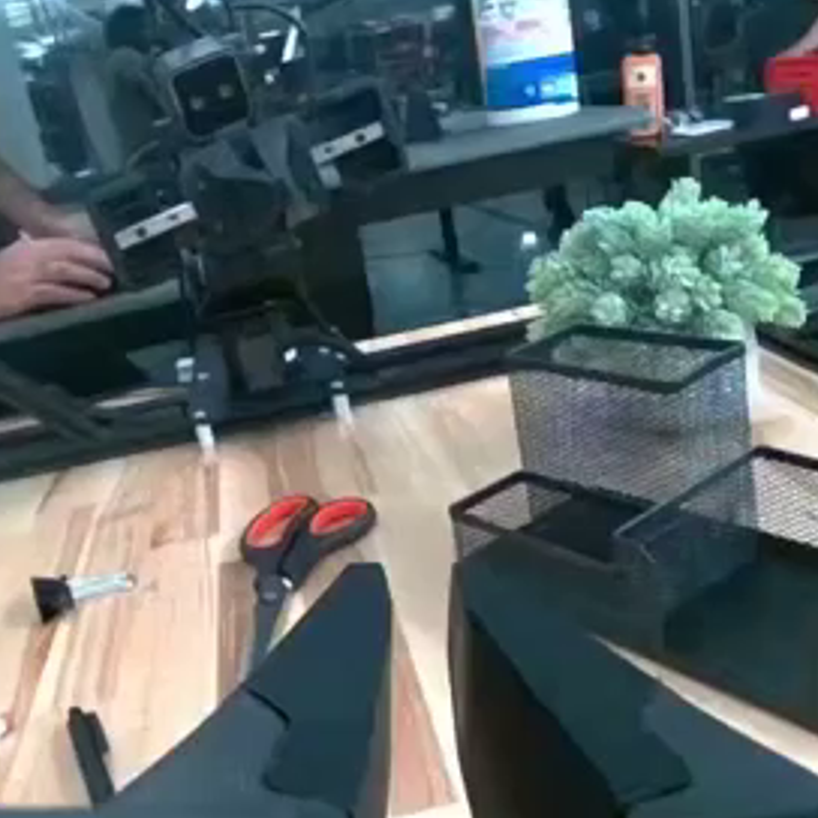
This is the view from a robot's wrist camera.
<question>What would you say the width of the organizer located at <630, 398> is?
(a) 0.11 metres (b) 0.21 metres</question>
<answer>a</answer>
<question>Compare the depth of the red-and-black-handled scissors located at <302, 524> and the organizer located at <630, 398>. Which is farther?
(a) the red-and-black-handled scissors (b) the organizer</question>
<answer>a</answer>
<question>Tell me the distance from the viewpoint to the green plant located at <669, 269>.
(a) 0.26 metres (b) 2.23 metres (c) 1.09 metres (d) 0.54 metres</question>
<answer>d</answer>
